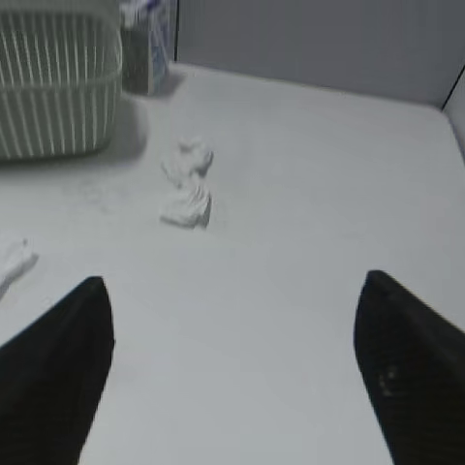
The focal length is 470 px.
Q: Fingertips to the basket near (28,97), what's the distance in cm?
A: 38.9
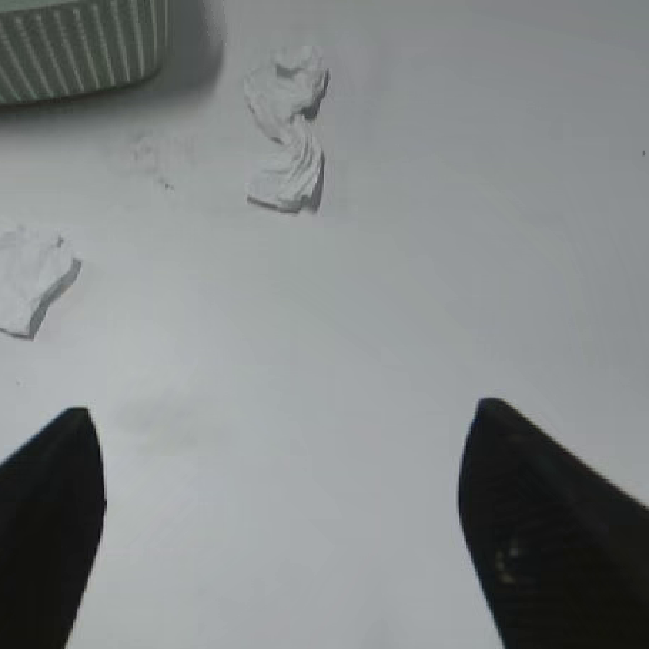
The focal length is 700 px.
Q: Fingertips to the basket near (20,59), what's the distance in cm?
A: 39.2
